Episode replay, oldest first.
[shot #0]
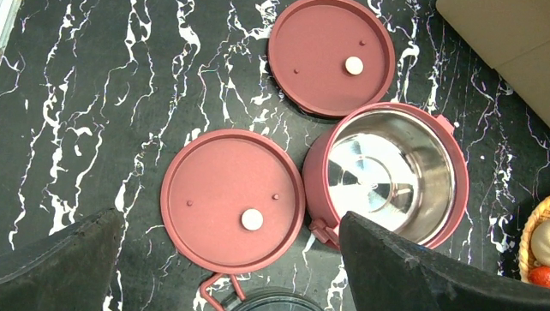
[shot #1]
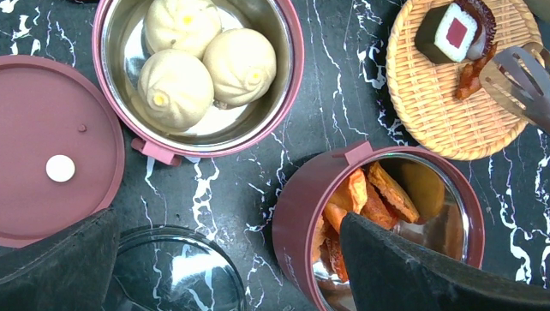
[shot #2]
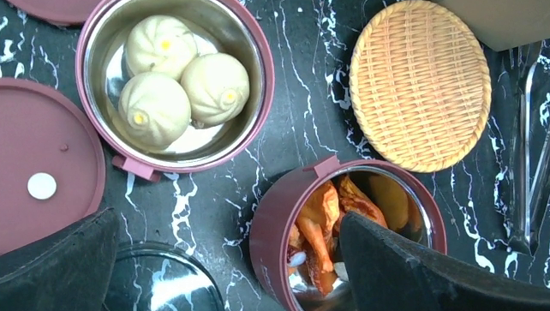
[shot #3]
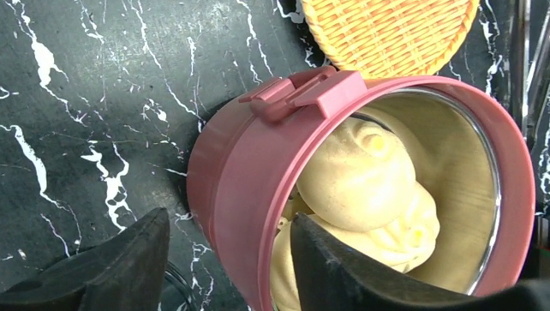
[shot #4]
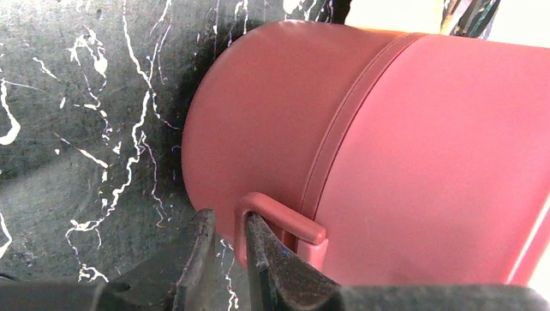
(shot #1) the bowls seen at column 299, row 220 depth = 27.2 centimeters.
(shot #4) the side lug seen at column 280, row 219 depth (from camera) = 13.5 centimeters.
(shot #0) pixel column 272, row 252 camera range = 37.1 centimeters.
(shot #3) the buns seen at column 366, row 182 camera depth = 16.4 centimeters.
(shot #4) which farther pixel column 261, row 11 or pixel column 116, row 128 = Pixel column 261, row 11.
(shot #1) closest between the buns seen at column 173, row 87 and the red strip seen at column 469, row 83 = The buns.
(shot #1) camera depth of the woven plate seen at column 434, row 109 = 37.9 centimeters.
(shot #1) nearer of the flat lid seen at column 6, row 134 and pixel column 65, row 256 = Pixel column 65, row 256.
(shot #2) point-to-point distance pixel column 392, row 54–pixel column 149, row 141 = 26.7 centimeters.
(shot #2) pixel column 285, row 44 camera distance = 37.1 centimeters.
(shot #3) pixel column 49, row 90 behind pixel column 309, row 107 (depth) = 8.9 centimeters.
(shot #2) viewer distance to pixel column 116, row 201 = 30.3 centimeters.
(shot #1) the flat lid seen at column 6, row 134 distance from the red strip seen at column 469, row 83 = 41.0 centimeters.
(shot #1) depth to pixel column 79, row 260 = 10.3 centimeters.
